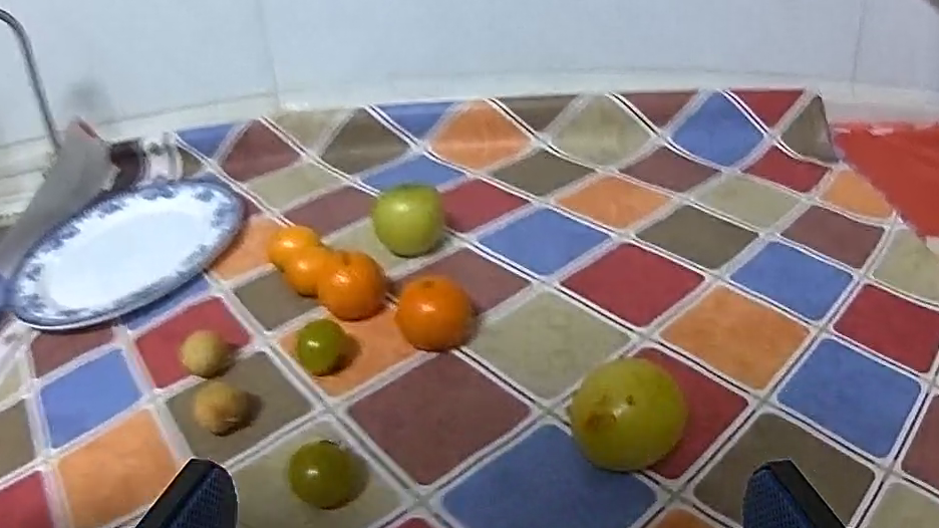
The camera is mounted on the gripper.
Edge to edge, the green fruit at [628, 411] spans 5 centimeters.
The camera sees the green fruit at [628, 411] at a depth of 24 centimeters.
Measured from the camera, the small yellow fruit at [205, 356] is 32 centimeters away.
